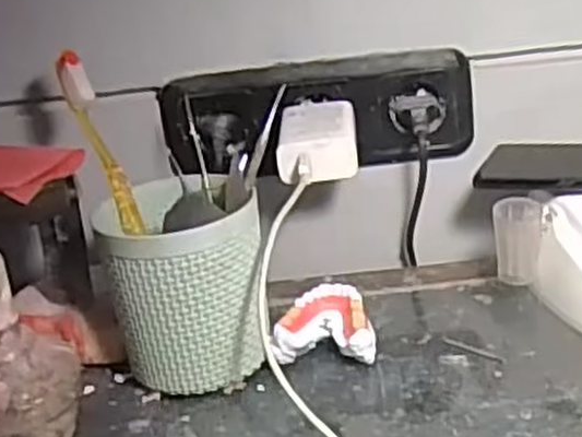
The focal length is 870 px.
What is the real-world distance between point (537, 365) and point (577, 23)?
25.3cm

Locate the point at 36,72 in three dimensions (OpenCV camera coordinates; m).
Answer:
(-0.178, -0.103, 0.622)

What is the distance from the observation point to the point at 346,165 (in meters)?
0.563

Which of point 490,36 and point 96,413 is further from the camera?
point 490,36

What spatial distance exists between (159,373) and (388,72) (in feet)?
0.836

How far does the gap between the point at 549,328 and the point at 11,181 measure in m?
0.329

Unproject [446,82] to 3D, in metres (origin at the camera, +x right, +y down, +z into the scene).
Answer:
(0.110, -0.097, 0.610)

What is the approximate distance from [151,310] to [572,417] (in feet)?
0.784

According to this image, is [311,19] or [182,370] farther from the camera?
[311,19]

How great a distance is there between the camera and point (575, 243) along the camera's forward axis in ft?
1.695

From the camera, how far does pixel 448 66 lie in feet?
1.978

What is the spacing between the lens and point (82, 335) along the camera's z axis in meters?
0.565

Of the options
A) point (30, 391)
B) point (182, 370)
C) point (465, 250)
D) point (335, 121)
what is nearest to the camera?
point (30, 391)

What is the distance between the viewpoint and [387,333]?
0.561 metres

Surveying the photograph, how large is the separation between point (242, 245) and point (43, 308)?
16.2cm

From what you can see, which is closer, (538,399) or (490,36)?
(538,399)

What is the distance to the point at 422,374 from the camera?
514mm

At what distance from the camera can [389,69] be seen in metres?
0.600

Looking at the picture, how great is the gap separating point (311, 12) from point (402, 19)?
2.58 inches

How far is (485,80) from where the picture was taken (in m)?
0.614

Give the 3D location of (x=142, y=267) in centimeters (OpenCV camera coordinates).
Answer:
(-8.1, 2.7, 48.2)

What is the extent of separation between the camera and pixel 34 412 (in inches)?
18.44

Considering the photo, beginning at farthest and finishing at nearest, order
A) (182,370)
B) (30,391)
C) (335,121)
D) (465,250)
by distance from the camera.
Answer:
(465,250) → (335,121) → (182,370) → (30,391)
